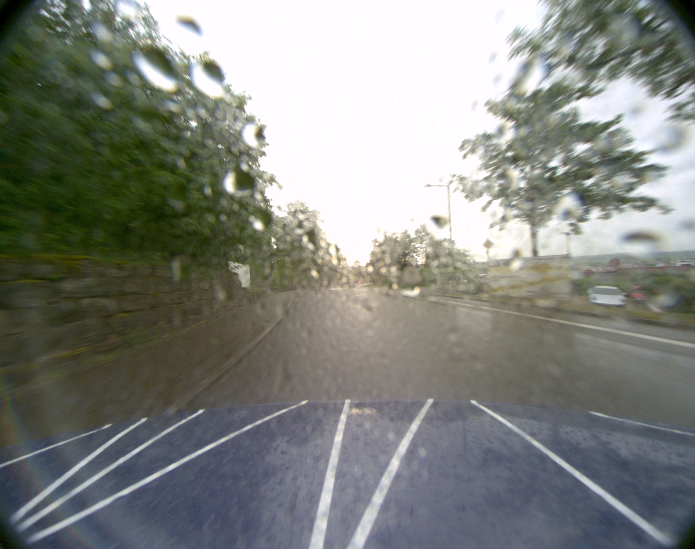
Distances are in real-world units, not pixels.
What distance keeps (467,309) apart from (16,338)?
11.9 metres

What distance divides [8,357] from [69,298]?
1.36 meters

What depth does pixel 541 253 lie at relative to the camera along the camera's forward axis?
11.0 meters

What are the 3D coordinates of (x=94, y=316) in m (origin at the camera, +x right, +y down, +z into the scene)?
(-5.20, 0.79, 4.98)

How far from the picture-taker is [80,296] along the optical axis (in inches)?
191

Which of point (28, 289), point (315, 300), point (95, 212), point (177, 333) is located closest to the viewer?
point (28, 289)

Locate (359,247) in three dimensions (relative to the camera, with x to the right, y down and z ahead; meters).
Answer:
(2.27, -6.03, 49.55)

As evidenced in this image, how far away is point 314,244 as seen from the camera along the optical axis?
2952 inches

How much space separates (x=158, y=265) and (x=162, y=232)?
1820 mm

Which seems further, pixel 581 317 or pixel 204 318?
pixel 204 318

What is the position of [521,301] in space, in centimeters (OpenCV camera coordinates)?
(736, 105, 1038)

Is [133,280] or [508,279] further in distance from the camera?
[508,279]

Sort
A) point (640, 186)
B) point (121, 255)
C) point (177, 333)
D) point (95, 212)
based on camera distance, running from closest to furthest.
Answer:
point (95, 212)
point (177, 333)
point (121, 255)
point (640, 186)

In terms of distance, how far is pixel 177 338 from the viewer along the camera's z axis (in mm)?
6798

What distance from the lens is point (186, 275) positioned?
851cm

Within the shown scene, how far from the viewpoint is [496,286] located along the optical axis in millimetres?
11950

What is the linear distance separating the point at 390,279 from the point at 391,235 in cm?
3113

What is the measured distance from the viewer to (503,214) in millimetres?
13368

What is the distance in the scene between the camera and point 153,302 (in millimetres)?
6739

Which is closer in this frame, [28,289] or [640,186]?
[28,289]

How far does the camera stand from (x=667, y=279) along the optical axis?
1773cm

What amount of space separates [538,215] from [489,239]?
86.7 inches

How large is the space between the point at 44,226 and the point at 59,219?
1.81ft
